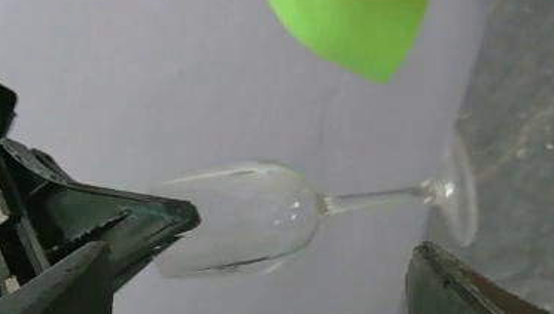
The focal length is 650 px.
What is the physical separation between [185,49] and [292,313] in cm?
36.8

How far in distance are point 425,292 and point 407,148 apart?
30.09 inches

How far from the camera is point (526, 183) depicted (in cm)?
58.4

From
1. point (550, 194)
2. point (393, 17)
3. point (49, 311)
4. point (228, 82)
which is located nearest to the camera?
point (49, 311)

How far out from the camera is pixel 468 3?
36.93 inches

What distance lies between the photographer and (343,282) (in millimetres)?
829

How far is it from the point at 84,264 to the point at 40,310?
1.02 inches

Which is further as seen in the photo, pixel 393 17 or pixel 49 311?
pixel 393 17

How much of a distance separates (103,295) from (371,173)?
2.452ft

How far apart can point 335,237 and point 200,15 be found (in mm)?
344

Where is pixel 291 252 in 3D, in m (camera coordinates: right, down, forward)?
(0.008, 0.055, 0.371)

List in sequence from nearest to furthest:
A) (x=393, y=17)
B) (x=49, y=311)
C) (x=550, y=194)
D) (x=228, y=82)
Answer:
(x=49, y=311) → (x=393, y=17) → (x=550, y=194) → (x=228, y=82)

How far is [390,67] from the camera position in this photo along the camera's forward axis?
0.45m

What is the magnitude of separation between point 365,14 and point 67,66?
0.50 m

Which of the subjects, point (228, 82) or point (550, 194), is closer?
point (550, 194)

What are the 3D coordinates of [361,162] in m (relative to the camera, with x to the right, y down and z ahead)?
(0.112, 0.009, 0.865)

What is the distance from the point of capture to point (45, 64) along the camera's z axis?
81.0 centimetres

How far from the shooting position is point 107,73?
823 millimetres

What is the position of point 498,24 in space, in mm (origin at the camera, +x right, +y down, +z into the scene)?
(277, -165, 816)

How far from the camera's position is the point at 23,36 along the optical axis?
0.81m

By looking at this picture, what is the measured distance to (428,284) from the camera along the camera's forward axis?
0.13m

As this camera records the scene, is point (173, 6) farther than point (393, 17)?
Yes

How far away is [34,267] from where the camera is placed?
33.9 centimetres
